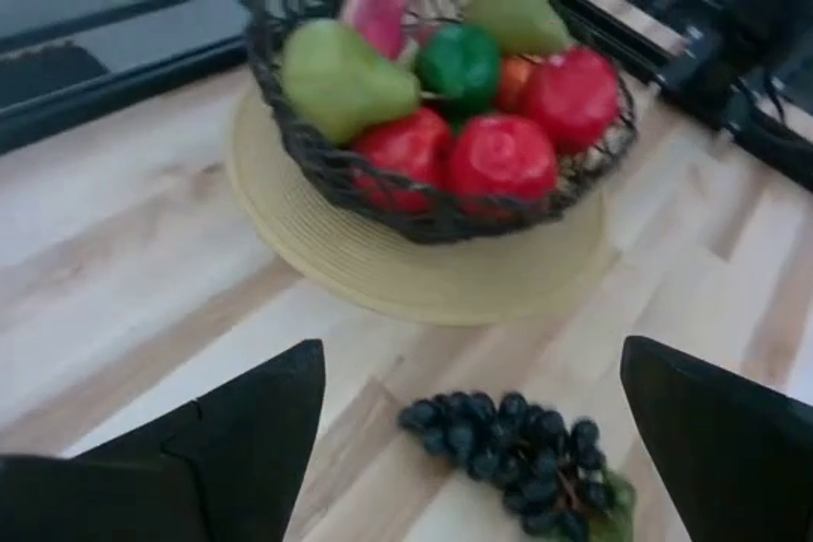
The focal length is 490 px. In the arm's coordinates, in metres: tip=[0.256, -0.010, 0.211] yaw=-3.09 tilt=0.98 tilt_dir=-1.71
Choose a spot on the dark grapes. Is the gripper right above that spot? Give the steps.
Dark grapes: pixel (515, 452)
Spot straight below the gripper: (344, 516)
Error right in the image ≈ 0.096 m
Error up in the image ≈ 0.034 m
Image right, in the arm's axes = (cos(yaw), sin(yaw)) = (cos(-3.09), sin(-3.09)) = (-0.999, -0.052)
Image up, in the arm's axes = (-sin(yaw), cos(yaw)) = (0.052, -0.999)
Move = error right · image right + error up · image up = 0.096 · (-0.999, -0.052) + 0.034 · (0.052, -0.999) = (-0.094, -0.039) m
Goal = tip + move = (0.256, -0.010) + (-0.094, -0.039) = (0.162, -0.049) m
Length of the move = √((-0.094)² + (-0.039)²) = 0.102 m
Lined up (within 0.02 m)? 0.102 ≥ 0.02, so no
